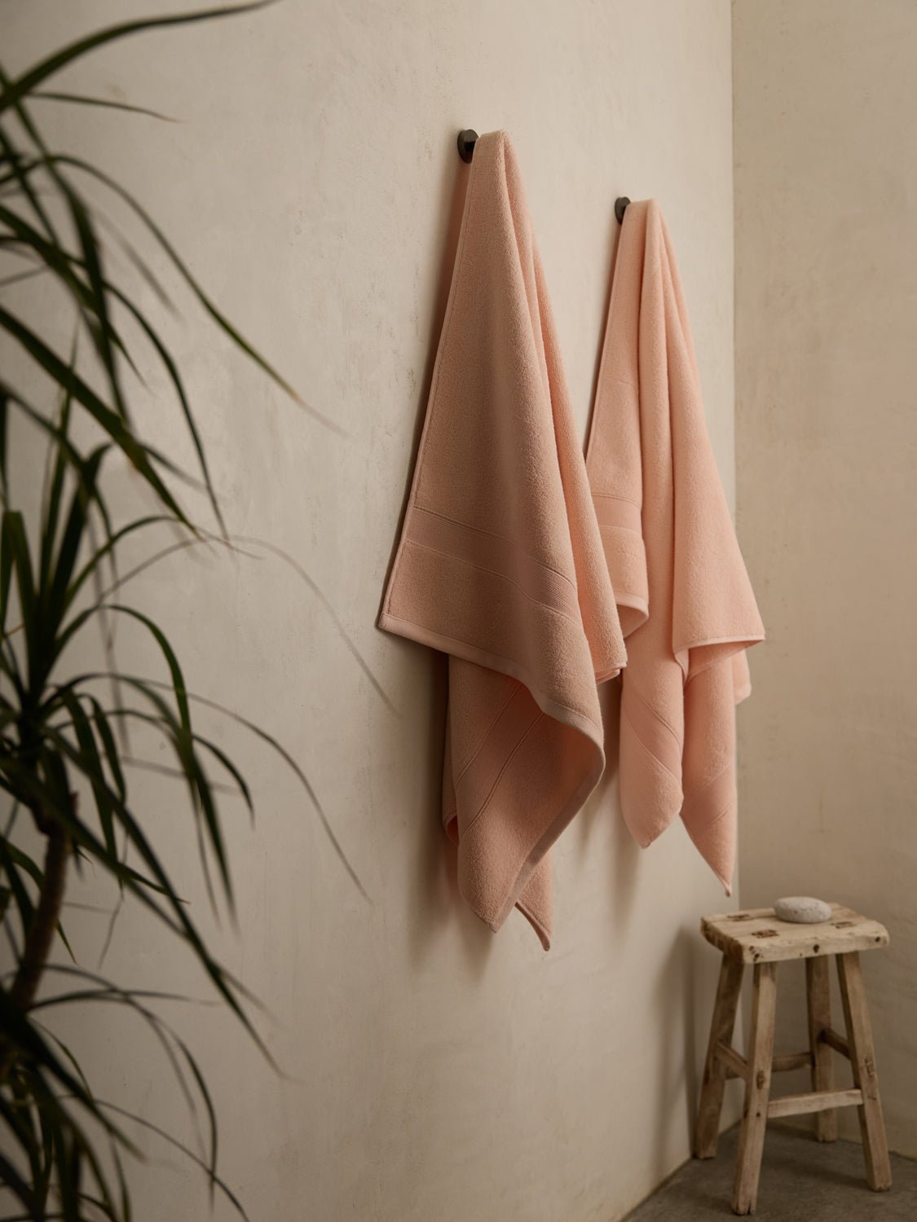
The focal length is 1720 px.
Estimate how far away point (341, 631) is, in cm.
201.6
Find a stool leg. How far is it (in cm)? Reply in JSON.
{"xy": [757, 1087], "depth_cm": 257.4}
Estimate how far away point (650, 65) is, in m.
2.627
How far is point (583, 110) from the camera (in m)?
2.435
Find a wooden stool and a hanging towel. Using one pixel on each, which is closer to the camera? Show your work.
Wooden stool: pixel (822, 1036), depth ≈ 273.3 cm
Hanging towel: pixel (508, 560), depth ≈ 210.7 cm
Compare the depths: 210.7 < 273.3
Answer: hanging towel
